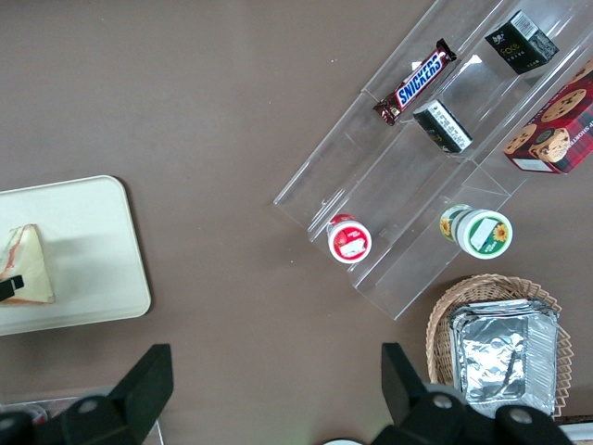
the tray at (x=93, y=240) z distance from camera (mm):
635
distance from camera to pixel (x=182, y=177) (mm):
613
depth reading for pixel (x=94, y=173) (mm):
613
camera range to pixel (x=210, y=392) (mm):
686
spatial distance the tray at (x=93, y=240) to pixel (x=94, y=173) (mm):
115
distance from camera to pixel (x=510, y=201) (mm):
612
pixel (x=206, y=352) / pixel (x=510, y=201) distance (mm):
589
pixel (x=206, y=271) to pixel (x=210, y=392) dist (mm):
235
